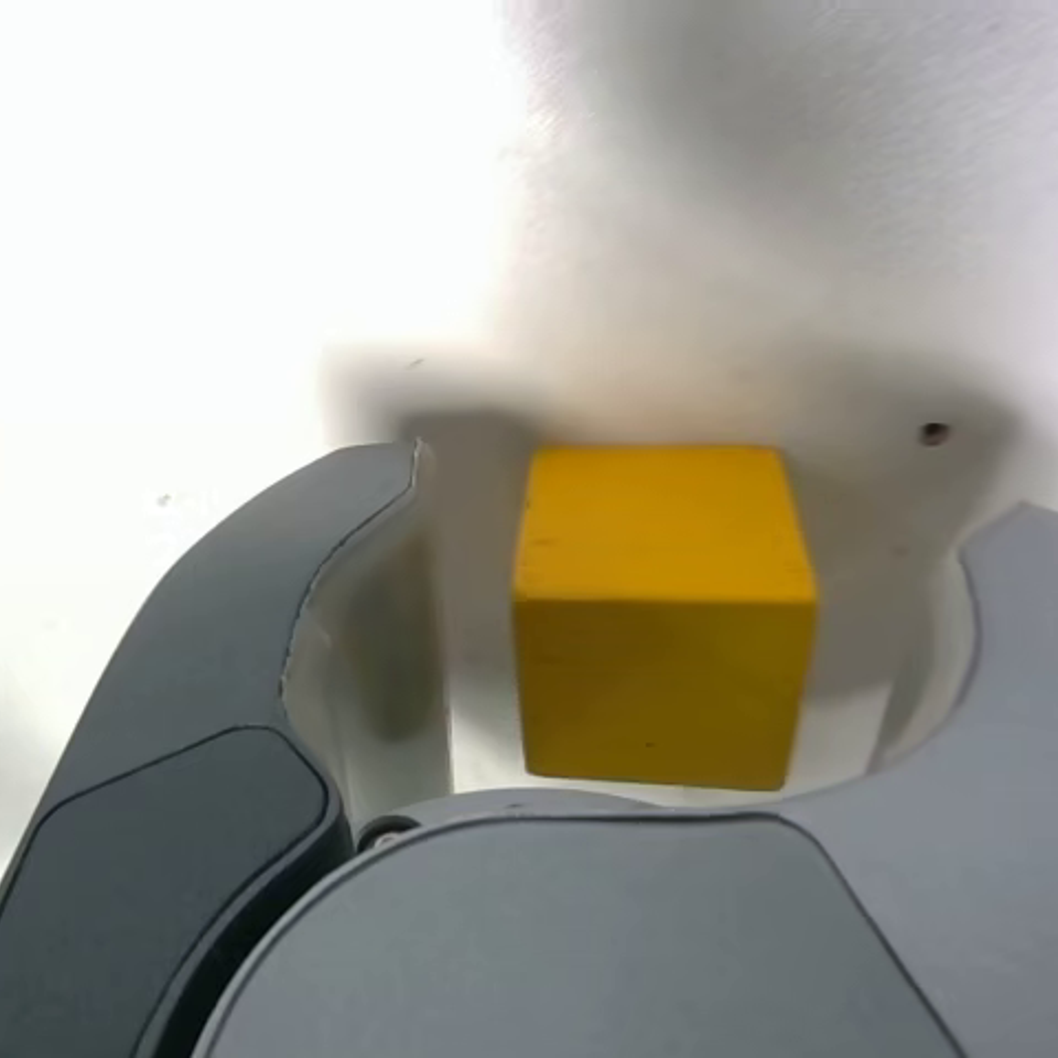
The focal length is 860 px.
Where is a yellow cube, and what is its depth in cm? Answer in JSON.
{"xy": [666, 609], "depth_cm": 11.3}
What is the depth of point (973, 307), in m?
0.124
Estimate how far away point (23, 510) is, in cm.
18.5
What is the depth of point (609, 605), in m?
0.115
